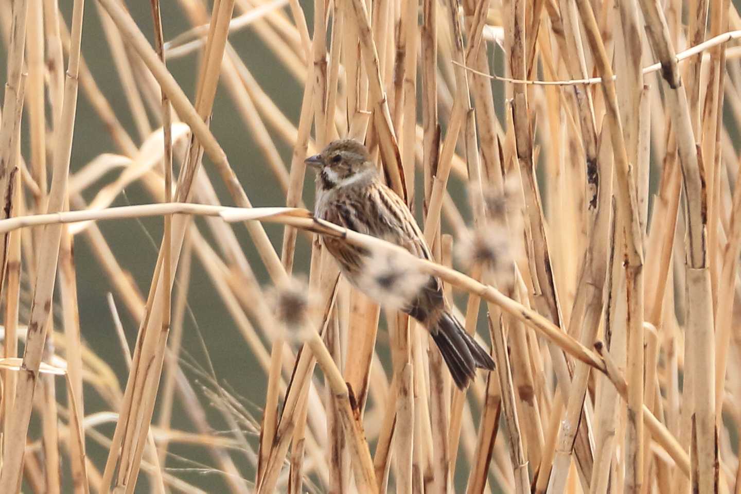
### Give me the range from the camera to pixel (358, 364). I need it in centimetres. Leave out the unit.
75.5

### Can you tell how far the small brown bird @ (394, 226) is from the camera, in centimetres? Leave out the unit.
83.4

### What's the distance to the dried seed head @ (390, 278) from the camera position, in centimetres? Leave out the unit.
67.2

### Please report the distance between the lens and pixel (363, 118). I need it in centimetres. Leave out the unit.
75.2

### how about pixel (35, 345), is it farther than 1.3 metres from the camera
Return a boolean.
False

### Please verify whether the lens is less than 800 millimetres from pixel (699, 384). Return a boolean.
True

